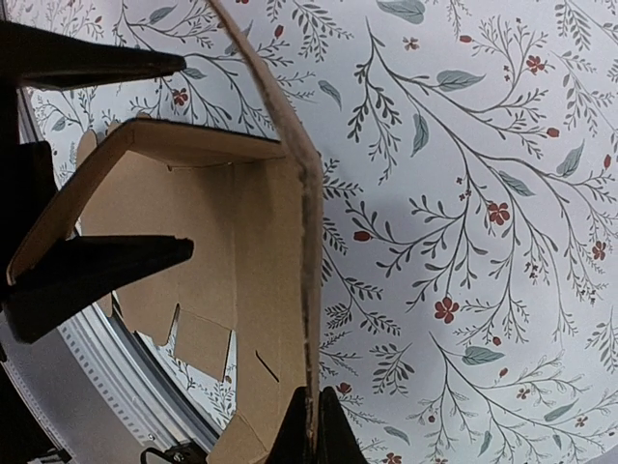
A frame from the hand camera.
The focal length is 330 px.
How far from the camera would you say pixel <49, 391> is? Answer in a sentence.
The image puts pixel <49, 391> at a depth of 16.2 inches.
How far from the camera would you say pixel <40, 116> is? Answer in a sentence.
The image puts pixel <40, 116> at a depth of 11.5 inches.
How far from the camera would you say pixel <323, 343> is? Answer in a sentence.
The image puts pixel <323, 343> at a depth of 9.6 inches.
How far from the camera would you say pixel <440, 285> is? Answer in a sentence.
The image puts pixel <440, 285> at a depth of 8.3 inches.
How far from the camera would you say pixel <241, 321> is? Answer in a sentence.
The image puts pixel <241, 321> at a depth of 9.4 inches.
